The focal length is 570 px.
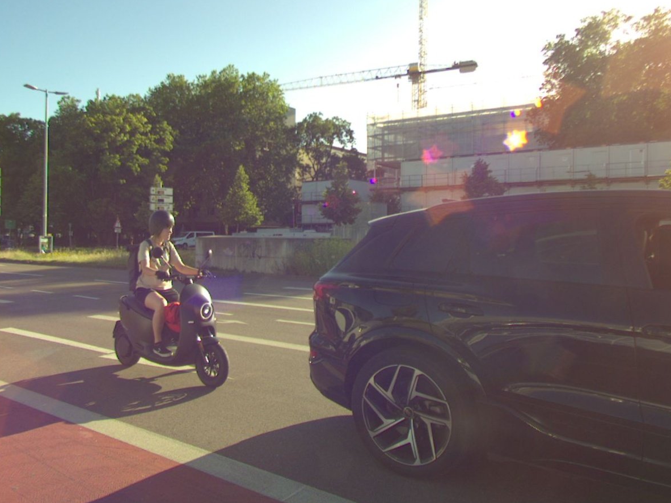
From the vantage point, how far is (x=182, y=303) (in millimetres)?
5771

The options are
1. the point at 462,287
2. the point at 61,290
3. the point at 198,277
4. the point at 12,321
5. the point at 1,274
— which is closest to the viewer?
the point at 462,287

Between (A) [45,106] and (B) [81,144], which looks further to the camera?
(B) [81,144]

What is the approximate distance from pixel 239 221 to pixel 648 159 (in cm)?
3057

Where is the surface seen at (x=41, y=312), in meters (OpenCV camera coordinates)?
(-5.50, 1.12, 10.05)

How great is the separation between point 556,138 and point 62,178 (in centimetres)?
5192

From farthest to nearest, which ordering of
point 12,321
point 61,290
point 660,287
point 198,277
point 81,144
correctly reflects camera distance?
point 81,144, point 61,290, point 12,321, point 198,277, point 660,287

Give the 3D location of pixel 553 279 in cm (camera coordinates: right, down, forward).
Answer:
(106, 13, 297)

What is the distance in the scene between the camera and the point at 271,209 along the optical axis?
77270 mm

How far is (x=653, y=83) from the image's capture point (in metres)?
50.5

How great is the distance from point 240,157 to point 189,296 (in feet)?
243

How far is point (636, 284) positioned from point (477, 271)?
753 mm

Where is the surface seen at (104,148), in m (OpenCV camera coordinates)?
(-24.87, -10.72, 57.80)

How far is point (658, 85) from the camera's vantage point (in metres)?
50.3

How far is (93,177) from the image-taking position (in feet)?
201

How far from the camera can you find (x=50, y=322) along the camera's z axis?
356 inches

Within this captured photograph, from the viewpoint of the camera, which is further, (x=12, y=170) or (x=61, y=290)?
(x=12, y=170)

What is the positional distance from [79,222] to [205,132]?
20.5 metres

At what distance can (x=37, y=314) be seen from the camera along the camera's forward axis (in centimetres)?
989

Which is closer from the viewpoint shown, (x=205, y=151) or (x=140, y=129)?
(x=140, y=129)

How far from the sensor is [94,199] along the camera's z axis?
6839cm

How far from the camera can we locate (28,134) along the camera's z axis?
237 ft

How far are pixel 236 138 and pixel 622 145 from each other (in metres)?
48.3
